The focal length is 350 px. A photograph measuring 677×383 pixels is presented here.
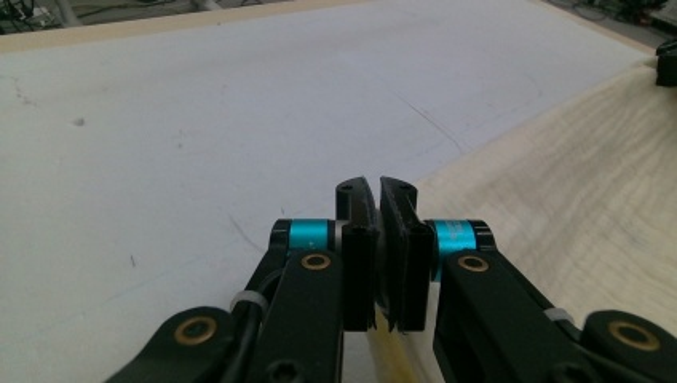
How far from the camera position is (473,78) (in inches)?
11.19

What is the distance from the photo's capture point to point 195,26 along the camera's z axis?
28.6 centimetres

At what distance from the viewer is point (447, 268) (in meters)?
0.071

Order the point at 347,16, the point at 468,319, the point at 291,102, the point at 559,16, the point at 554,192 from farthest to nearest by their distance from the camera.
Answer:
the point at 559,16
the point at 347,16
the point at 291,102
the point at 554,192
the point at 468,319

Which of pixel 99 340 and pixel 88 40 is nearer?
pixel 99 340

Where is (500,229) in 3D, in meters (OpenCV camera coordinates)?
(0.080, 0.019, 0.171)

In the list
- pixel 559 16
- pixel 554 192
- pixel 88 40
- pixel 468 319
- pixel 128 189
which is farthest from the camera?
pixel 559 16

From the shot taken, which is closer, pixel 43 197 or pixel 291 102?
pixel 43 197

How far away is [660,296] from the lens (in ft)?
0.533

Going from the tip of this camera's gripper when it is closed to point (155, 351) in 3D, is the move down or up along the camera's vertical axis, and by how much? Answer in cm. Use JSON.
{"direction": "down", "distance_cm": 1.6}

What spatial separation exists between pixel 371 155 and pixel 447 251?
0.128 metres

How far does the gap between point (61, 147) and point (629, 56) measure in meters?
0.506

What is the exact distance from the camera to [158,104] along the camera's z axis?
0.690 feet

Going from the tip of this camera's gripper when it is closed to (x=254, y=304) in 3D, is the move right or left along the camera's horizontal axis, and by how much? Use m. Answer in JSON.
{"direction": "left", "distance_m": 0.026}

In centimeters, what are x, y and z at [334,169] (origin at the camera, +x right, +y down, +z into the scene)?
(-0.2, -1.2, 19.1)

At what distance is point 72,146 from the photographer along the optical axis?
7.02 inches

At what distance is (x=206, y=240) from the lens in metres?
0.152

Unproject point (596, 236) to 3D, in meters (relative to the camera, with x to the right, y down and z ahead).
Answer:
(0.135, 0.024, 0.181)

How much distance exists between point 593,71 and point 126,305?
0.411 m

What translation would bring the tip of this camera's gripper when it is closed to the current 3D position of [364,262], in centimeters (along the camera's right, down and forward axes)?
(-0.4, 0.9, -3.3)

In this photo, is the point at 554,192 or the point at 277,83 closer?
the point at 554,192

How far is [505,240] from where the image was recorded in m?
0.167

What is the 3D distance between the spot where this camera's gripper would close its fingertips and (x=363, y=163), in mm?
88

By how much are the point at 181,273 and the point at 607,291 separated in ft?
0.626

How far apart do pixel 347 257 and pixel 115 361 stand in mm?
95

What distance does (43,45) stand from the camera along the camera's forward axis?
0.781 ft

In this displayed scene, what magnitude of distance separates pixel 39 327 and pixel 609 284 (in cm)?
23.6
